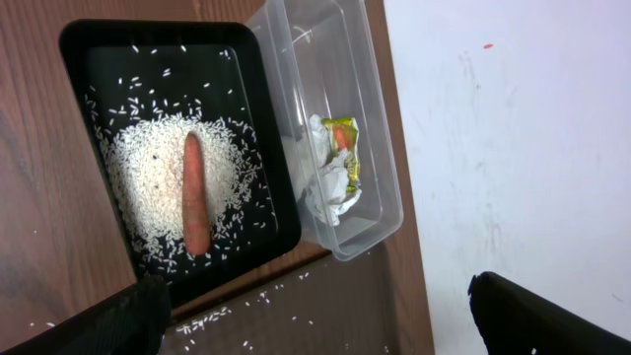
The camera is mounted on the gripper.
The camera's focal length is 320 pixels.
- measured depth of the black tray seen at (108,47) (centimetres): 31
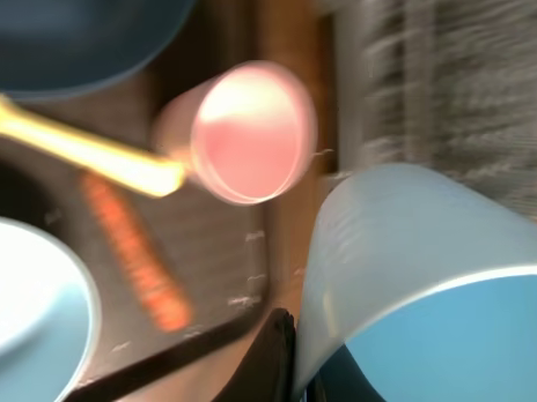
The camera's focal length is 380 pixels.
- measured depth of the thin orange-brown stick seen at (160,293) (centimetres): 25
